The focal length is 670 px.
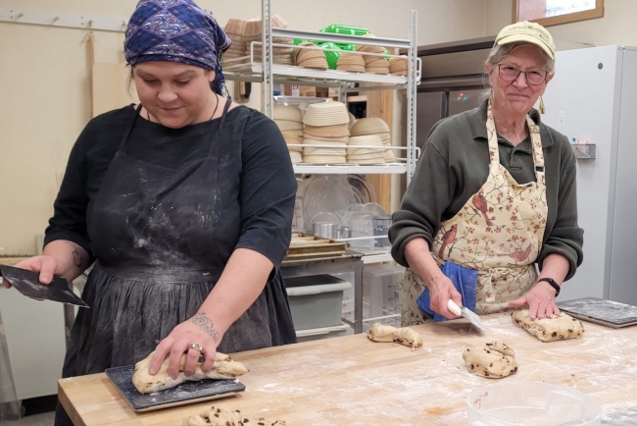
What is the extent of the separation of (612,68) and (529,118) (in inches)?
80.0

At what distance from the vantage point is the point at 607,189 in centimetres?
384

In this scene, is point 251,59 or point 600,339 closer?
point 600,339

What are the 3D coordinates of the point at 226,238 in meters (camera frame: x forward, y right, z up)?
(1.57, -0.21, -0.06)

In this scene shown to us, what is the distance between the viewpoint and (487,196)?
6.50 feet

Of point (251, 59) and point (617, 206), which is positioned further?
point (617, 206)

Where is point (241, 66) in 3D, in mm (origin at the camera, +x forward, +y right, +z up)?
(3337, -381, 727)

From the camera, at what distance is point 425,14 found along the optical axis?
206 inches

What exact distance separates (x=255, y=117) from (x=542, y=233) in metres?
0.99

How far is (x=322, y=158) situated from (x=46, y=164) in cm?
171

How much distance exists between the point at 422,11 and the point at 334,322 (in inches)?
113

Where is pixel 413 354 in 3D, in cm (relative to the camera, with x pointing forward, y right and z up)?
(154, 22, -33)

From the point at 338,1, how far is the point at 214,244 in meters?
3.65

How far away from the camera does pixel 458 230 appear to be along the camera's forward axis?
2026mm

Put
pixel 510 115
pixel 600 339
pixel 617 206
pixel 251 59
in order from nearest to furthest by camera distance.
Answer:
pixel 600 339 → pixel 510 115 → pixel 251 59 → pixel 617 206

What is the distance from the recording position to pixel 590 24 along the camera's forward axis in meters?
4.63

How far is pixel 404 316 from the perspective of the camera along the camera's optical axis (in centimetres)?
230

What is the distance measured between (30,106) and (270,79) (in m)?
1.59

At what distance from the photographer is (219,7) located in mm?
4372

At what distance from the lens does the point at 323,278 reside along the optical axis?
354cm

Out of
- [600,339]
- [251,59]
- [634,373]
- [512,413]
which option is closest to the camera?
[512,413]

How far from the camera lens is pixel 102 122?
65.9 inches

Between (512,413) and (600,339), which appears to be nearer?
(512,413)
